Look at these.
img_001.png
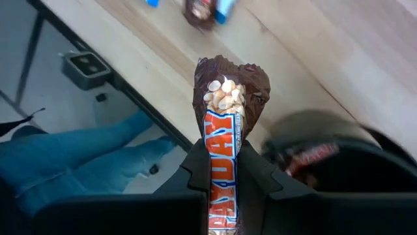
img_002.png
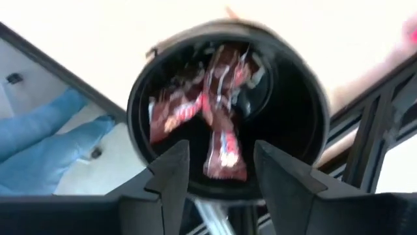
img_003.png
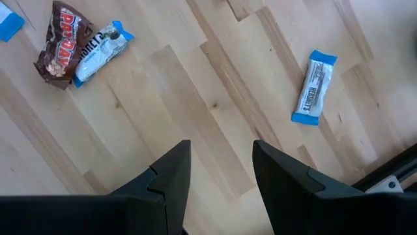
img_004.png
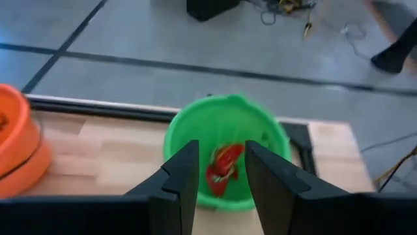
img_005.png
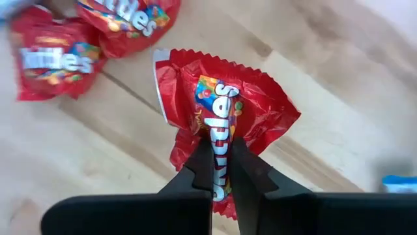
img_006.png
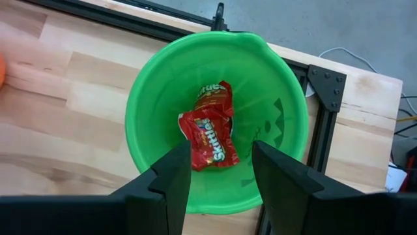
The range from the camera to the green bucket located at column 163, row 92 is 24.0 cm.
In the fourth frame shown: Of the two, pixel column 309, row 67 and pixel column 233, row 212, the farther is pixel column 309, row 67.
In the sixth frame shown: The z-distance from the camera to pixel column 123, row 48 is 32.8 cm.
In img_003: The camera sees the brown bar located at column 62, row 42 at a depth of 22.1 cm.
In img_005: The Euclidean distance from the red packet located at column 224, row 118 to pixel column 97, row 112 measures 11.6 cm.
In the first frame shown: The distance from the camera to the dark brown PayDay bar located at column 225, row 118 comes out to 9.1 cm.
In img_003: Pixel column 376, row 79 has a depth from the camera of 29.2 cm.
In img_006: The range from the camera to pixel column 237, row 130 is 32.0 cm.
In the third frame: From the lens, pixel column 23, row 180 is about 25.6 cm away.
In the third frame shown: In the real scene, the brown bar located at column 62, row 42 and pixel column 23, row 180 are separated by 17.4 cm, point to point.
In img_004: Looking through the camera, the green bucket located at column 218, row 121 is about 36.1 cm away.
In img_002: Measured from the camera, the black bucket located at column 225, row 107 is 21.0 cm away.
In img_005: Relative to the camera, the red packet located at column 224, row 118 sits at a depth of 9.6 cm.
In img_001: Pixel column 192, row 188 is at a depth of 6.2 cm.
